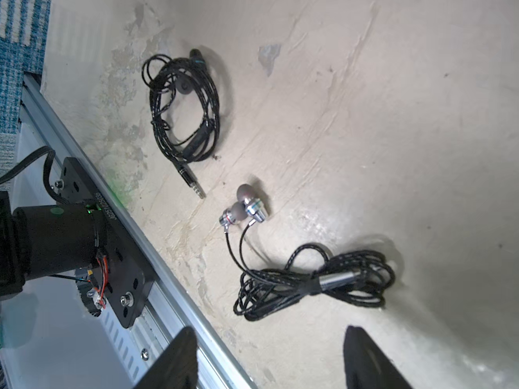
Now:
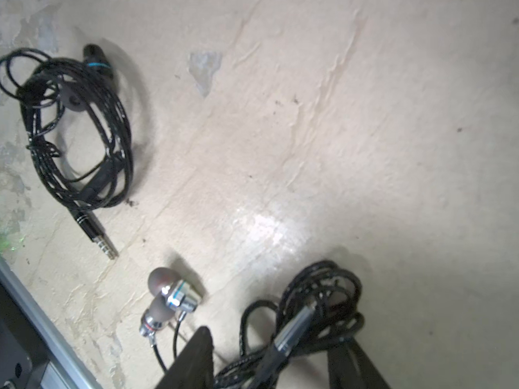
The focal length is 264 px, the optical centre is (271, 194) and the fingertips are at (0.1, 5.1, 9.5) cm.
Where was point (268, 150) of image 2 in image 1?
[312, 108]
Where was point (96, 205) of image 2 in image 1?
[192, 160]
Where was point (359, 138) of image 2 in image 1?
[375, 90]
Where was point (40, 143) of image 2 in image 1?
[158, 119]
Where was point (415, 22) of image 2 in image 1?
[413, 5]
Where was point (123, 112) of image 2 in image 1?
[215, 91]
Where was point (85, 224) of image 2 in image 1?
[185, 175]
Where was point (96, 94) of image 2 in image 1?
[200, 79]
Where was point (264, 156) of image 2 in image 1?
[309, 112]
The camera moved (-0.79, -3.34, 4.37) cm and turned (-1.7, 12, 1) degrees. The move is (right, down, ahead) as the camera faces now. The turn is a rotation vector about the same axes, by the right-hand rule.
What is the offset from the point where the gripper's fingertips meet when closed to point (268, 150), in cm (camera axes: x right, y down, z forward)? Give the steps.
Match in image 1: (312, 108)
Lens distortion: small, but non-square pixels can throw off triangulation
Depth ≈ 10.3 cm
Right of the camera = (x - centre x) × depth / focal length = (268 - 271) × 10.3 / 264 = -0.1 cm
Down from the camera = (y - centre y) × depth / focal length = (150 - 194) × 10.3 / 264 = -1.7 cm
Offset = (right, down, depth) - fingertips = (-0.1, -1.7, 10.3) - (0.1, 5.1, 9.5) = (-0.2, -6.8, 0.8) cm
Is that point where the fingertips would close? no
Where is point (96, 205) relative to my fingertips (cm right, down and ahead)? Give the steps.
Match in image 1: (192, 160)
Lens distortion: small, but non-square pixels can throw off triangulation
Depth ≈ 13.0 cm
Right of the camera = (x - centre x) × depth / focal length = (96 - 271) × 13.0 / 264 = -8.6 cm
Down from the camera = (y - centre y) × depth / focal length = (205 - 194) × 13.0 / 264 = 0.5 cm
Offset = (right, down, depth) - fingertips = (-8.6, 0.5, 13.0) - (0.1, 5.1, 9.5) = (-8.7, -4.6, 3.5) cm
Is that point where the fingertips would close? no
